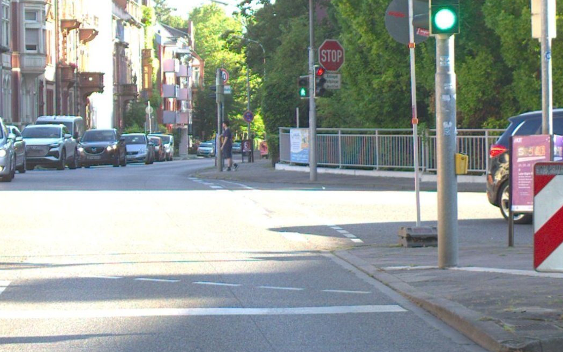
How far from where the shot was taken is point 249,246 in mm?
22268

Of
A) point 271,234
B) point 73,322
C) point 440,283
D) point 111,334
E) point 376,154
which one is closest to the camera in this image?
point 111,334

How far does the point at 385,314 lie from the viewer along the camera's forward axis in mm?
14559

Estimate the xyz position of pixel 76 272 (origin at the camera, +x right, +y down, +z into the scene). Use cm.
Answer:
(-208, 98, 1858)

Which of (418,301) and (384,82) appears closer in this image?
(418,301)

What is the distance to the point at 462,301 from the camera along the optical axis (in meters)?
15.0

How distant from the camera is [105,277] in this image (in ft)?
59.2

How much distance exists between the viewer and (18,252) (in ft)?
68.7

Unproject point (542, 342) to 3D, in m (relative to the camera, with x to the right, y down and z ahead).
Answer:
(1.71, 1.09, 12.12)

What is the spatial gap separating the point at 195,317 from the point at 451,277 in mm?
3713

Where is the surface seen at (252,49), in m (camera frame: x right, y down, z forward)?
(-1.22, -5.23, 76.25)

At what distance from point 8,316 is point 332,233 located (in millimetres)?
10414

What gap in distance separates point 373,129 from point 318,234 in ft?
103

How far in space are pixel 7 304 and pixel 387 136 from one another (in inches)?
1510

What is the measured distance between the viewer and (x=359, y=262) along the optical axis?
1997cm

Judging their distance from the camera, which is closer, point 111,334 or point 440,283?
point 111,334

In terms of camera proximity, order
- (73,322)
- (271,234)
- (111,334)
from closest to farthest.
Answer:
(111,334) < (73,322) < (271,234)

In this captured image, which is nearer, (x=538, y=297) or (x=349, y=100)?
(x=538, y=297)

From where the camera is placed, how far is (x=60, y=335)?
13.3 meters

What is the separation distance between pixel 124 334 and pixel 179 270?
542 centimetres

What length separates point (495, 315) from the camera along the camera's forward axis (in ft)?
45.1

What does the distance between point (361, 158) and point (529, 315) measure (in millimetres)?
39383

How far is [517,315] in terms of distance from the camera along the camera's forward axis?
13.0 meters
